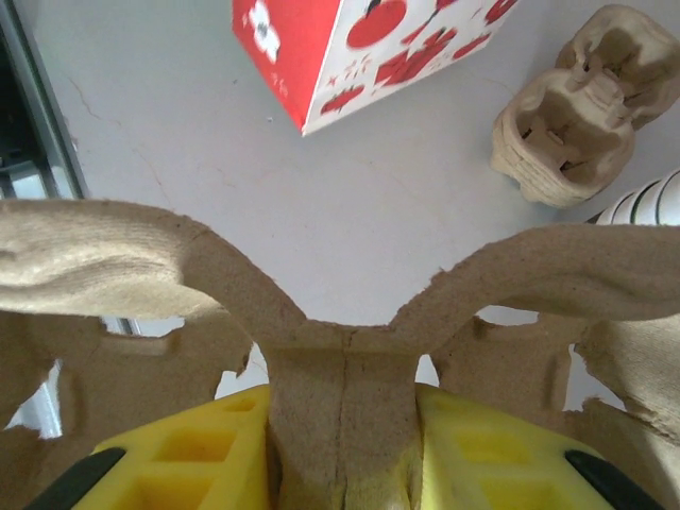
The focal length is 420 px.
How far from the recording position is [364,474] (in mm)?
66

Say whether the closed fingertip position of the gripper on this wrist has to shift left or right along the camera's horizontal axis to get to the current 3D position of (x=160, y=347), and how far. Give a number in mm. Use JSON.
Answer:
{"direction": "left", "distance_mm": 41}

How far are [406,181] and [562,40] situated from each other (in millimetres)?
263

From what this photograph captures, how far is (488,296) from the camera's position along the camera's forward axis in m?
0.065

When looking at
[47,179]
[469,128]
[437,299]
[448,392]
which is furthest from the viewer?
[469,128]

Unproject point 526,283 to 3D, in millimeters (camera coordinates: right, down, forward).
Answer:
(30, 4, 65)

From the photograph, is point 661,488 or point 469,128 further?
point 469,128

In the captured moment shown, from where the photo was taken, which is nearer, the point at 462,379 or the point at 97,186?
the point at 462,379

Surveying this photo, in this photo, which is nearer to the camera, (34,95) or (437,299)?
(437,299)

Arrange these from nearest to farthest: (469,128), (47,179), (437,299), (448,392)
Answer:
(437,299) → (448,392) → (47,179) → (469,128)

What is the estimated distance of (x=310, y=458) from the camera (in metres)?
0.066

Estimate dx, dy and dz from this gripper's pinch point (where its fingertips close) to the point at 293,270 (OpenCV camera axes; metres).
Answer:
(-0.038, -0.021, 0.255)

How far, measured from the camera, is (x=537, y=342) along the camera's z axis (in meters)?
0.091

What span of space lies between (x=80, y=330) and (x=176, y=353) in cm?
2.2

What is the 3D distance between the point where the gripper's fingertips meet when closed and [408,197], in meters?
0.307

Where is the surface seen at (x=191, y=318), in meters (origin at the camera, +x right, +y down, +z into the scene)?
(-0.032, 0.014, 0.090)

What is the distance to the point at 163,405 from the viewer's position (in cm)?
9.4

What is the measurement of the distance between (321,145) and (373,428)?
34.1 centimetres

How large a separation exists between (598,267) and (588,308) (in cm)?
1.6

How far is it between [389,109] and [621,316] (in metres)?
0.357

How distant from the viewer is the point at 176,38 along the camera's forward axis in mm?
385

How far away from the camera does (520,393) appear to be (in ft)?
0.301

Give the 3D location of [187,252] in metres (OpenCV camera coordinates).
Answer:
(-0.022, 0.000, 0.062)

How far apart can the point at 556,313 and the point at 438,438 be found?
0.036 m

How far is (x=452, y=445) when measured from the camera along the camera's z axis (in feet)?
0.216

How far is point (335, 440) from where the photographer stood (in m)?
0.065

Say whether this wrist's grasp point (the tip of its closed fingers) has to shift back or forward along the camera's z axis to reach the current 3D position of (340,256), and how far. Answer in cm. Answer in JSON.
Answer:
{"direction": "forward", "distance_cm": 26.4}
